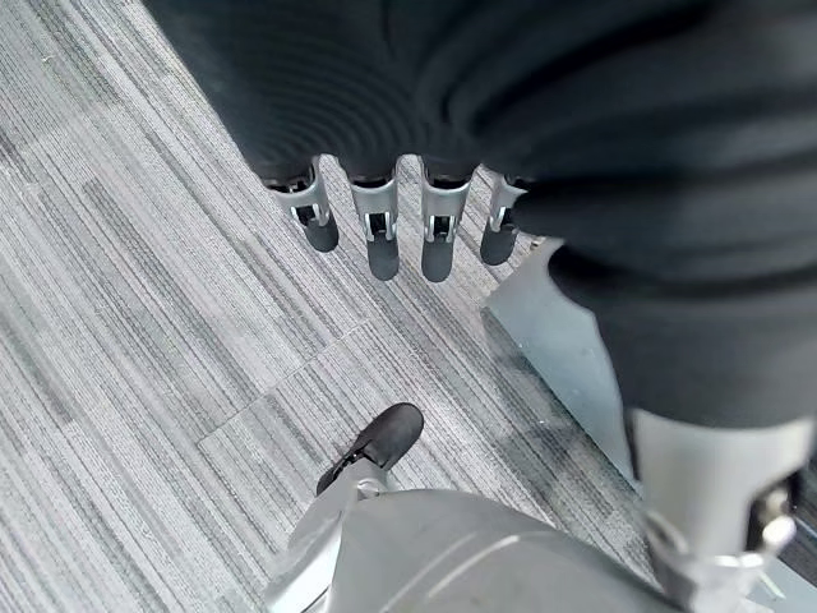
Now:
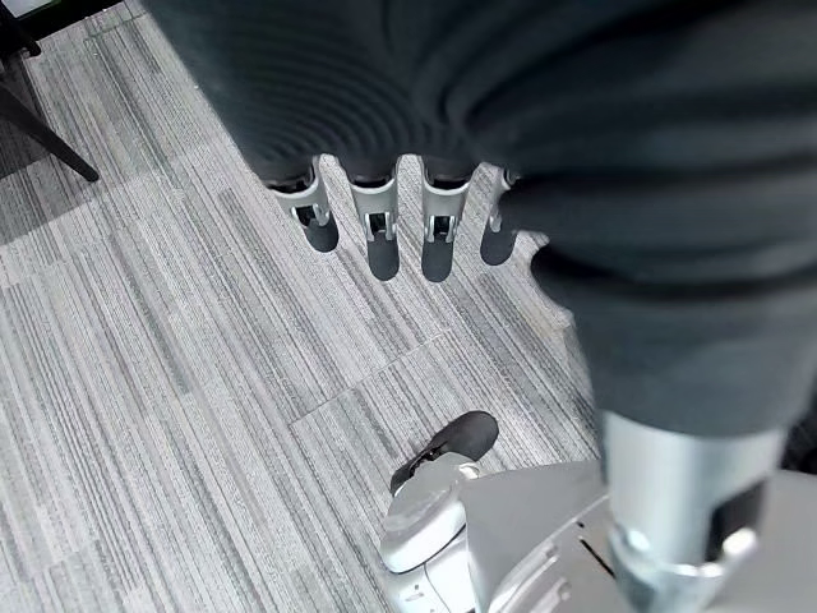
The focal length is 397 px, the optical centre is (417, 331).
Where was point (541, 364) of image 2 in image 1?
[462, 348]
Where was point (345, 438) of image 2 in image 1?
[262, 450]
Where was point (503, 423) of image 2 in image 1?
[428, 412]
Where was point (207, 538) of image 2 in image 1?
[115, 578]
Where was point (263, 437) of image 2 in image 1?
[167, 461]
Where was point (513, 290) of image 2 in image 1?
hidden
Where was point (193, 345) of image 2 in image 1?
[70, 366]
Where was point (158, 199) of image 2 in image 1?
[9, 197]
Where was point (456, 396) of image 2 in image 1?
[379, 390]
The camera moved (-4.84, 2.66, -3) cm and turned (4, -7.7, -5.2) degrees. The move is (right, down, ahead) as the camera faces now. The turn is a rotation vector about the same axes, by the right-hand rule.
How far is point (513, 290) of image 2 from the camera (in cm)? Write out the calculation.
In image 1: hidden, so can't triangulate
Depth by eye ≈ 67.4 cm
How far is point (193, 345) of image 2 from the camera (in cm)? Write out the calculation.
In image 1: (70, 366)
Lens distortion: small
Corrected for the turn = (70, 366) rotated by (-4, 7.7, 5.2) degrees = (150, 363)
Shift in x = 150 − 193 = -43 px
Pixels from centre = 150 − 417 = -267 px
Depth = (focal length × move right − pixels from centre × move ahead) ÷ shift = (397 × (-4.84) − (-267) × (-3)) ÷ (-43) = (-1921.48 − 801) ÷ (-43) = -2722.48 ÷ (-43) = 63.3 cm
